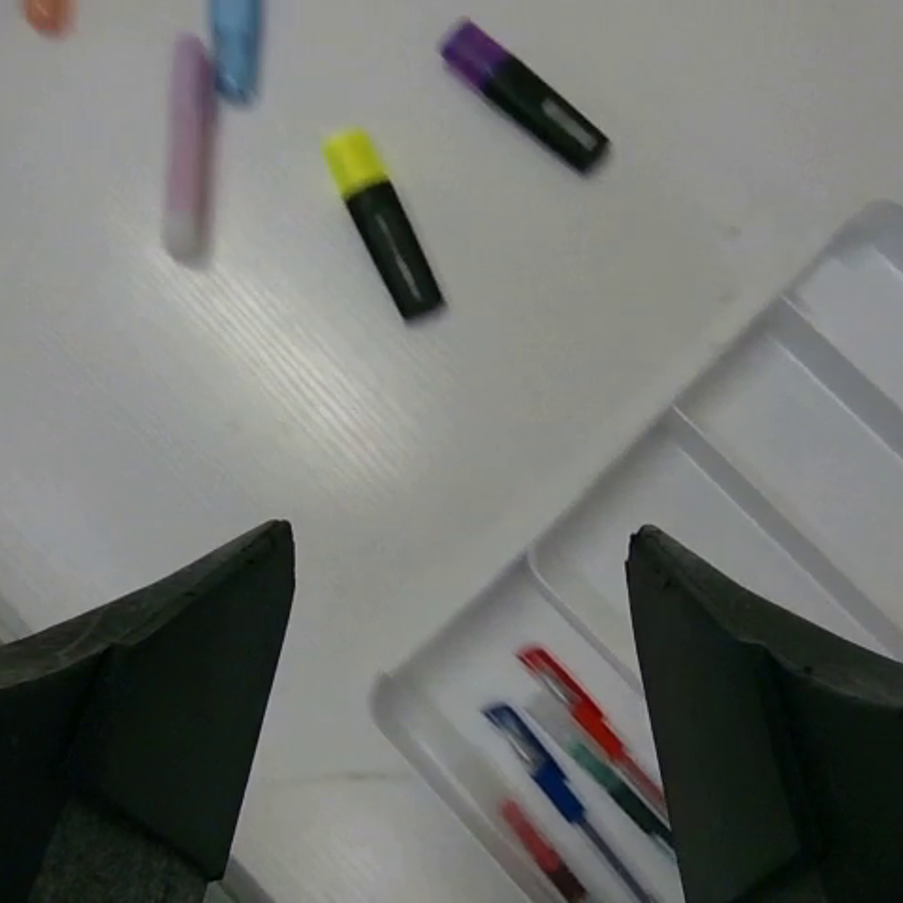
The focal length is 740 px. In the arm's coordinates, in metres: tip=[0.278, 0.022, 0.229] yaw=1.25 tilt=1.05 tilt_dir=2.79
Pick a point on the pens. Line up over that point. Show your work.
Pens: at (593, 734)
Spot straight below the gripper: (449, 564)
Error right in the image ≈ 0.069 m
Error up in the image ≈ -0.079 m
Image right, in the arm's axes = (cos(yaw), sin(yaw)) = (cos(1.25), sin(1.25)) = (0.315, 0.949)
Image up, in the arm's axes = (-sin(yaw), cos(yaw)) = (-0.949, 0.315)
Move = error right × image right + error up × image up = 0.069 × (0.315, 0.949) + (-0.079) × (-0.949, 0.315) = (0.097, 0.041) m
Target = tip + move = (0.278, 0.022) + (0.097, 0.041) = (0.375, 0.063) m
Distance to move = √(0.097² + 0.041²) = 0.105 m
Lined up already (within 0.02 m)? 0.105 ≥ 0.02, so no
